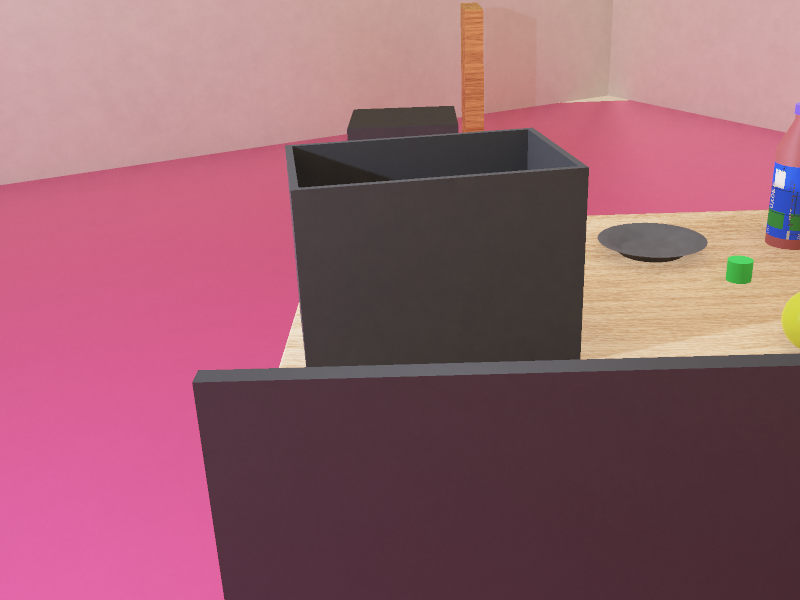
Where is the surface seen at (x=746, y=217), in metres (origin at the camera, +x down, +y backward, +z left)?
(-0.132, -1.412, -0.557)

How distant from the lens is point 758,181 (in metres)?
3.748

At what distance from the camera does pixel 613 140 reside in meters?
4.548

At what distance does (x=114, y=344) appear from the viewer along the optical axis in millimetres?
2490

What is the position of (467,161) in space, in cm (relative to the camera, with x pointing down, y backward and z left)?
(-16.8, -106.5, -8.2)

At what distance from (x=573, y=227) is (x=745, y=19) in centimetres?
430.7

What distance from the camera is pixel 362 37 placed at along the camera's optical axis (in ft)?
15.746

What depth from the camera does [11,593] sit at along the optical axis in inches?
61.06

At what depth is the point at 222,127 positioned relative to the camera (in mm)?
4603

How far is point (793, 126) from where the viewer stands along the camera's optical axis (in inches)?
48.32

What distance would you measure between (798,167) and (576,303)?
498 millimetres

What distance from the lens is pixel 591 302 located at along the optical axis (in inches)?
44.20

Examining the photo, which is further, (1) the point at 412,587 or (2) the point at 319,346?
(2) the point at 319,346

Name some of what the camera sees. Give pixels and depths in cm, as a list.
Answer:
- plate [652, 241]: 131.3 cm

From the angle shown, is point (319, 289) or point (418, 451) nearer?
point (418, 451)

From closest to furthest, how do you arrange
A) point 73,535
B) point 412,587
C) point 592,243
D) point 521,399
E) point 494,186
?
1. point 521,399
2. point 412,587
3. point 494,186
4. point 592,243
5. point 73,535

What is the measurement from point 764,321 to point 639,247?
0.275 metres

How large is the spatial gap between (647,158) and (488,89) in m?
1.406
